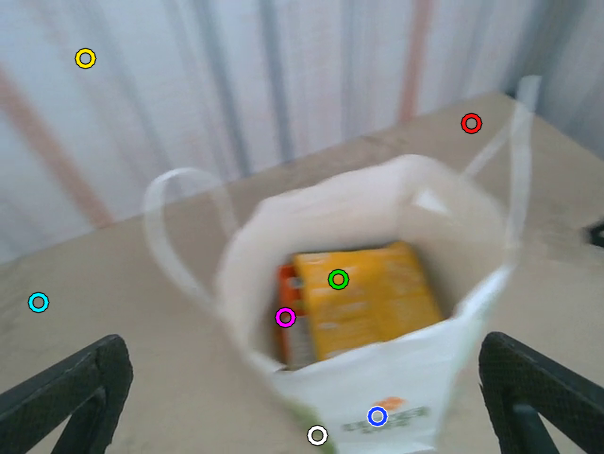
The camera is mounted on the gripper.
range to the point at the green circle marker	36.5 cm
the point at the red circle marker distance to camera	74.8 cm
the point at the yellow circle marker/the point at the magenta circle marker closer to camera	the point at the magenta circle marker
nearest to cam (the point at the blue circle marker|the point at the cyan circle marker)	the point at the blue circle marker
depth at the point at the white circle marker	35.2 cm
